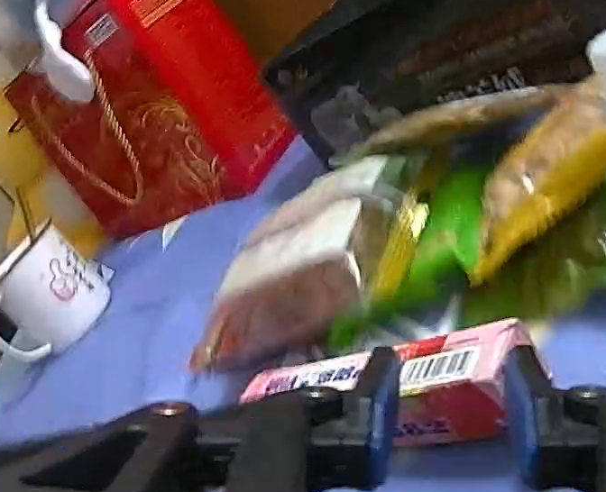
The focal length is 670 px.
Camera distance of the red gift bag located at (x=149, y=93)? Measure in mm. No need to be exact. Say it as you would aloud.

five hundred six millimetres

Camera distance of the black box located at (x=465, y=21)? Measure in mm. No need to be exact. Say it as you would aloud.

two hundred eighty-four millimetres

Camera distance of the surface at (x=100, y=38)? Measure in mm. No need to be exact. Say it as you would aloud.

four hundred ninety-four millimetres

Camera distance of the mug located at (x=54, y=290)? Measure in mm. No need to be exact. Say it as you would aloud.

five hundred twenty millimetres

Camera distance of the surface at (x=491, y=491)? Measure in mm. No need to be exact. Say it as you would aloud.

one hundred fifty-three millimetres

Camera distance of the surface at (x=125, y=341)? Measure in mm. No need to be exact. Say it as you would aloud.

four hundred sixty-three millimetres

